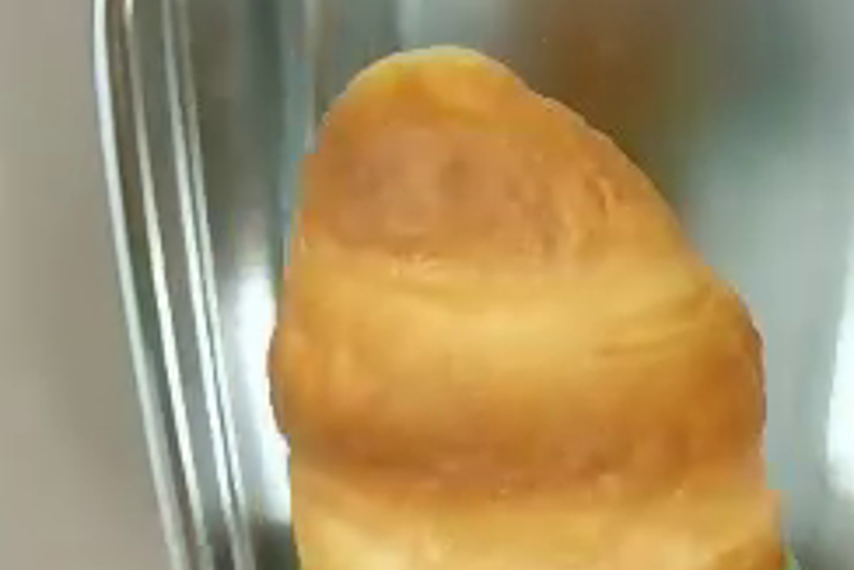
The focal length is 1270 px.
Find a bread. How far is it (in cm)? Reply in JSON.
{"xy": [516, 372], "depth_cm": 10.1}
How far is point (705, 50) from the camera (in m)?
0.19
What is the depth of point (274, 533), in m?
0.20
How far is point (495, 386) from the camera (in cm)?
10.1
